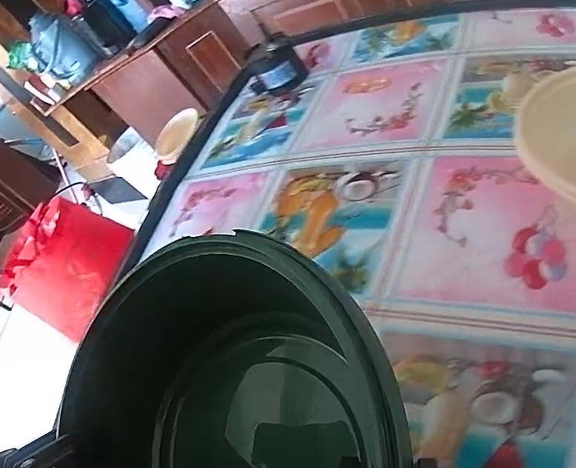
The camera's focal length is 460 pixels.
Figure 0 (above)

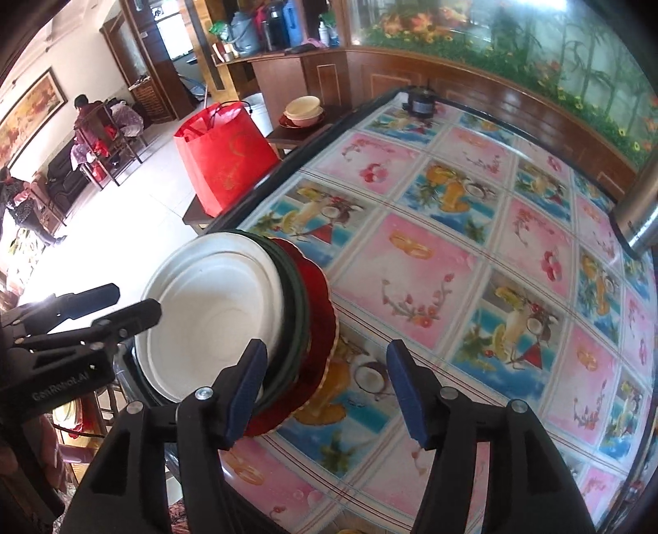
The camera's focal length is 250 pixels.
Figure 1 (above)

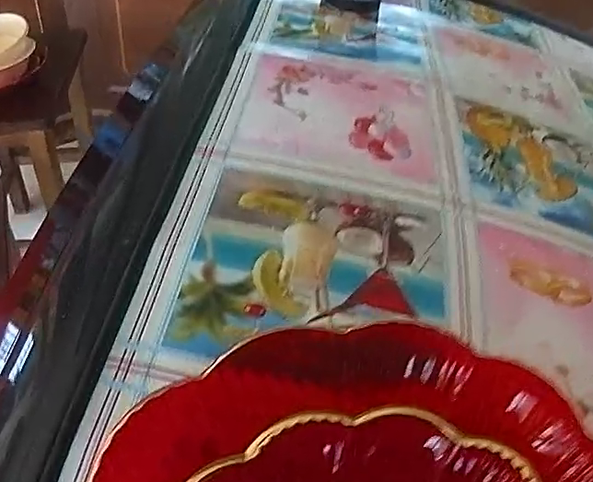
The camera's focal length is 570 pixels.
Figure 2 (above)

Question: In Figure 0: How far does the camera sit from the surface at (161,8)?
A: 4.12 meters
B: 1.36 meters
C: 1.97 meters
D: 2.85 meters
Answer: B

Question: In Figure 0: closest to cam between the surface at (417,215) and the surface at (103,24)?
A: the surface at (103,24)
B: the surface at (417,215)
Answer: B

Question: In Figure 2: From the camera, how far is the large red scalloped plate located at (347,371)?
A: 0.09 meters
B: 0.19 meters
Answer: B

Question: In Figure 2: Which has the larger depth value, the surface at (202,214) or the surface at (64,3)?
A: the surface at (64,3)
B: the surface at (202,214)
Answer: A

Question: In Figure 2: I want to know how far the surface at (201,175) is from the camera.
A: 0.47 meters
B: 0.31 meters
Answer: B

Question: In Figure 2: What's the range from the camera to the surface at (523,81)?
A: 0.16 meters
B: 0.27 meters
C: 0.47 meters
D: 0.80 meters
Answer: C

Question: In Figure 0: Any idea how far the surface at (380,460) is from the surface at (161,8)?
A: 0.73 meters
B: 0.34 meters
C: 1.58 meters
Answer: C

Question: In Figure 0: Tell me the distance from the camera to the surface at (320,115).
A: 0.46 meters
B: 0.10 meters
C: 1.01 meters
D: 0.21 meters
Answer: A

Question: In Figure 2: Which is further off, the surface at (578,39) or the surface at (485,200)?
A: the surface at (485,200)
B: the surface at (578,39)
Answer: B

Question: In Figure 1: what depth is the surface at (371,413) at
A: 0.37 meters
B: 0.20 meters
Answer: B

